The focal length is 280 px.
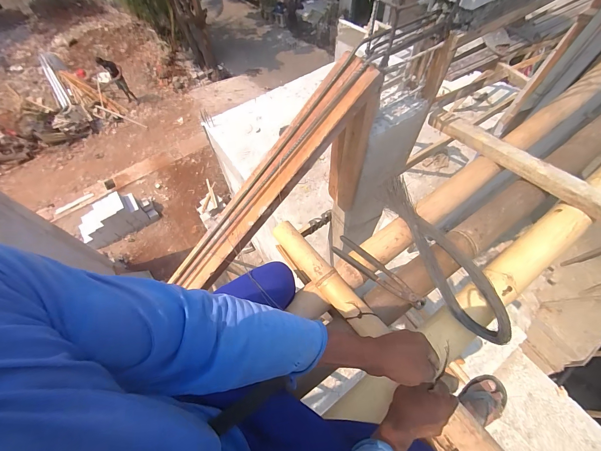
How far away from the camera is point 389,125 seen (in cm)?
75.5

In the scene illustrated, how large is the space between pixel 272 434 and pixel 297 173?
0.489 metres

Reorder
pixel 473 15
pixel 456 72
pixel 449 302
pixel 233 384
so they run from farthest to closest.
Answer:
1. pixel 456 72
2. pixel 473 15
3. pixel 449 302
4. pixel 233 384

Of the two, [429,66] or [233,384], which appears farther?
[429,66]

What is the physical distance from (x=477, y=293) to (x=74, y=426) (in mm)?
664

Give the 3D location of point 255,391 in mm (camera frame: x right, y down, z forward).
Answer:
(-71, 265, 447)

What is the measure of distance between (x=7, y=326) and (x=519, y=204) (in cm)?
91.3

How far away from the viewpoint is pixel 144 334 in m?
0.257

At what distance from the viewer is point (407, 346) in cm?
37.4

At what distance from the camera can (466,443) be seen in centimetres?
45.8

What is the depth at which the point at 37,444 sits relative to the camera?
15.0 centimetres

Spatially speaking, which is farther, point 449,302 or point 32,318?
point 449,302

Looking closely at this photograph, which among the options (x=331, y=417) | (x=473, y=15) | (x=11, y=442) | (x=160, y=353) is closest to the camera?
(x=11, y=442)

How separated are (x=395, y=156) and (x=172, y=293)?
81.1 cm

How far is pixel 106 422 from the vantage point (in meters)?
0.192

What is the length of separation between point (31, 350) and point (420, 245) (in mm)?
640

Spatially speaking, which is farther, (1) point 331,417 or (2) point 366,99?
(2) point 366,99

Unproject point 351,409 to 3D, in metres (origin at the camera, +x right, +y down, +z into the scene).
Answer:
(0.090, 0.329, 0.502)

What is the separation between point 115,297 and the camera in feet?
0.817

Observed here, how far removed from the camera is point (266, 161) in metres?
0.697

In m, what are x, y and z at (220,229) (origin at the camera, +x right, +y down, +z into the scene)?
(-0.215, 0.010, 0.754)

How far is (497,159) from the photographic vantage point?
0.761 meters

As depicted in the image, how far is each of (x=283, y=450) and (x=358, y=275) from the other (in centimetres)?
34.5
